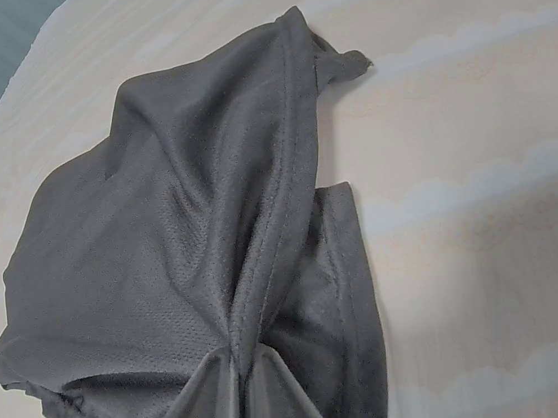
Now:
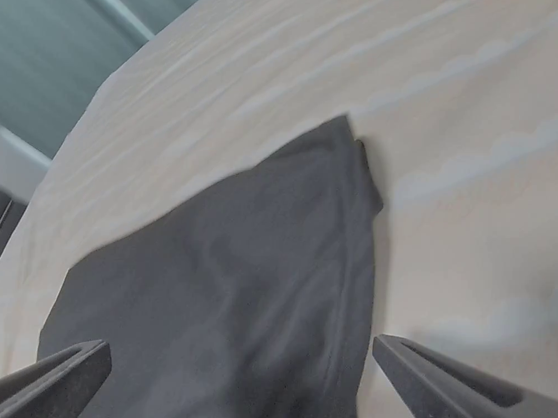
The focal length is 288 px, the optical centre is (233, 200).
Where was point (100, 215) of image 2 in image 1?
[62, 136]
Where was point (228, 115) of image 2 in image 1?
[208, 10]
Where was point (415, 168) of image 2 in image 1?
[432, 35]
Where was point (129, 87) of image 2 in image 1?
[80, 15]
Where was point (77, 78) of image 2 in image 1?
[17, 19]
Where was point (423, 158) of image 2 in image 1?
[437, 27]
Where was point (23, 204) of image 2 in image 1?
out of view
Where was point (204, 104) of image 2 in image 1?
[177, 6]
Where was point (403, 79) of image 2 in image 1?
out of view
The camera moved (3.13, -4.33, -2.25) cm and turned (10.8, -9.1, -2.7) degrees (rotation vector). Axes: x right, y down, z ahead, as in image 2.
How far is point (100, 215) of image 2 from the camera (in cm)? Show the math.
Match in image 1: (62, 136)
Lens distortion: too large to triangulate
Estimated depth ≈ 38.0 cm
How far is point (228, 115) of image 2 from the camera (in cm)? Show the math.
Match in image 1: (208, 10)
Lens distortion: too large to triangulate
Estimated depth ≈ 30.1 cm
